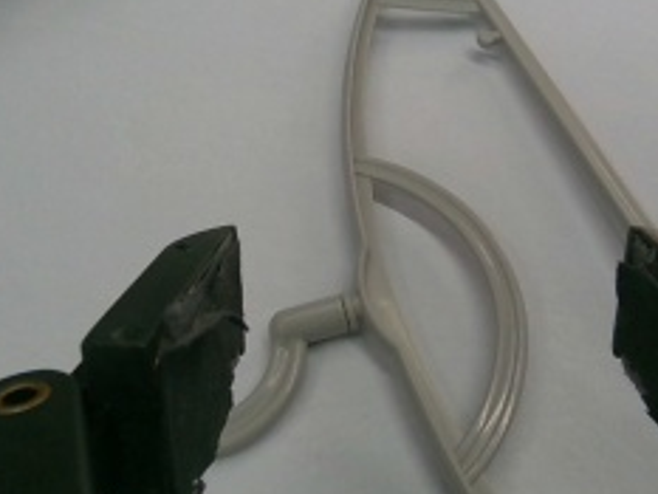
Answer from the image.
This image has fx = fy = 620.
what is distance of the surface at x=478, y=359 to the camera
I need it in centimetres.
19.6 centimetres
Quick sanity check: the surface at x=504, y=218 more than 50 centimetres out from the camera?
Nope
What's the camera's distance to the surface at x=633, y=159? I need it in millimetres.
235 millimetres
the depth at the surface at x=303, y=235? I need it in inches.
9.1 inches
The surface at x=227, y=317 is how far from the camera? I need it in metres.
0.094 metres
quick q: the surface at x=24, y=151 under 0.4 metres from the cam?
Yep
